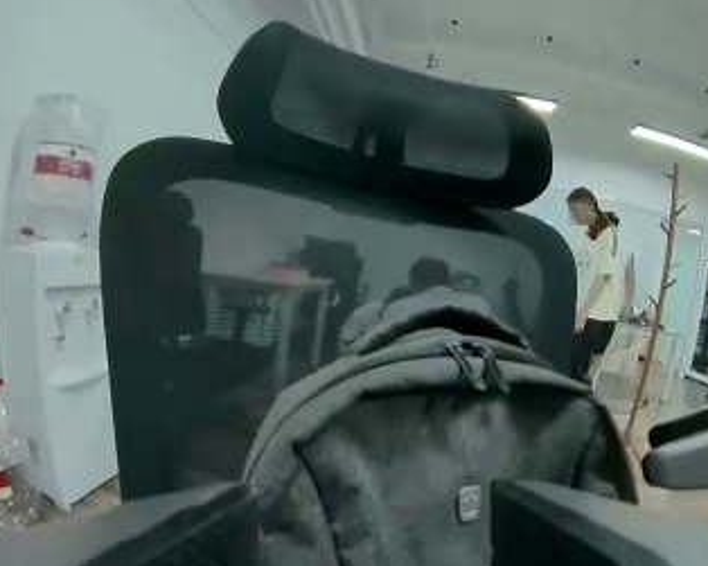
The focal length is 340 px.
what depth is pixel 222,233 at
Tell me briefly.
About 0.283 meters from the camera.

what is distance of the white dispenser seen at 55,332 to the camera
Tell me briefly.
Depth: 0.807 meters.

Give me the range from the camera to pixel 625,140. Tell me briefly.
Roughly 3.572 meters.

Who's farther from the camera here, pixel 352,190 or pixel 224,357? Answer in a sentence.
Pixel 352,190 lies farther out.

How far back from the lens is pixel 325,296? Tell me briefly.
0.309 meters from the camera.

